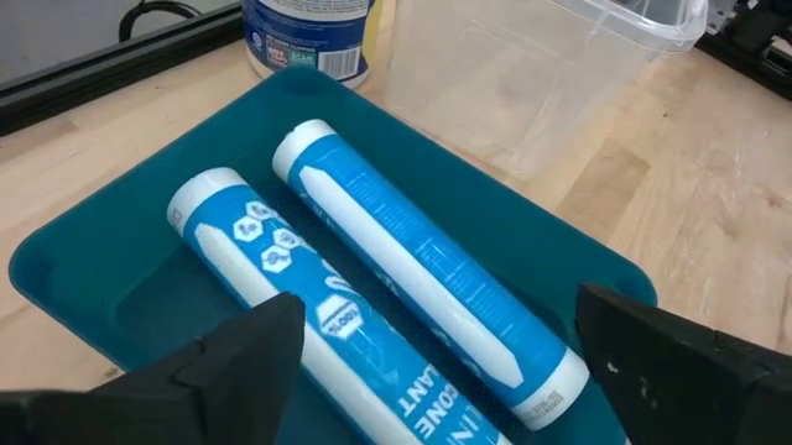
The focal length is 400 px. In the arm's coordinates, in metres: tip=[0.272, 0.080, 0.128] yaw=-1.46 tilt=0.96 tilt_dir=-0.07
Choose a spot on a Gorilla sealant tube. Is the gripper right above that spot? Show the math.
Gorilla sealant tube: pixel (504, 344)
Going straight down, the gripper lands at: (368, 380)
Offset right in the picture ≈ 0.071 m
Offset up in the picture ≈ 0.020 m
Picture right, in the arm's axes = (cos(yaw), sin(yaw)) = (cos(-1.46), sin(-1.46)) = (0.111, -0.994)
Picture up, in the arm's axes = (-sin(yaw), cos(yaw)) = (0.994, 0.111)
Move = offset right × picture right + offset up × picture up = 0.071 × (0.111, -0.994) + 0.020 × (0.994, 0.111) = (0.028, -0.068) m
New position = tip + move = (0.272, 0.080) + (0.028, -0.068) = (0.300, 0.012) m
Distance to move = √(0.028² + (-0.068)²) = 0.074 m
Lined up (within 0.02 m)? 0.074 ≥ 0.02, so no
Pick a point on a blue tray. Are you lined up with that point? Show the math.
Blue tray: pixel (105, 270)
Going straight down, the gripper lands at: (368, 380)
Offset right in the picture ≈ -0.139 m
Offset up in the picture ≈ 0.052 m
Picture right, in the arm's axes = (cos(yaw), sin(yaw)) = (cos(-1.46), sin(-1.46)) = (0.111, -0.994)
Picture up, in the arm's axes = (-sin(yaw), cos(yaw)) = (0.994, 0.111)
Move = offset right × picture right + offset up × picture up = -0.139 × (0.111, -0.994) + 0.052 × (0.994, 0.111) = (0.036, 0.144) m
New position = tip + move = (0.272, 0.080) + (0.036, 0.144) = (0.308, 0.224) m
Distance to move = √(0.036² + 0.144²) = 0.148 m
Lined up (within 0.02 m)? 0.148 ≥ 0.02, so no
